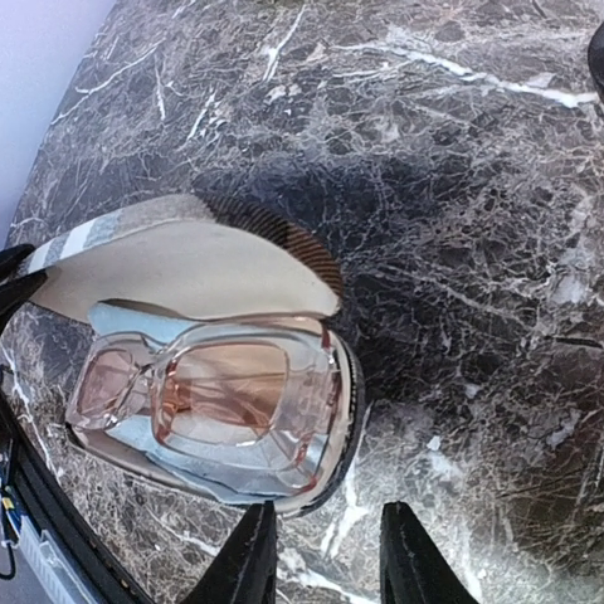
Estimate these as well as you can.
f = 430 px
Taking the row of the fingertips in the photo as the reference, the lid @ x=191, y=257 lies above it.
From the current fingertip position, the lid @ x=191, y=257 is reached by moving 36 millimetres left, 51 millimetres up and 42 millimetres forward.
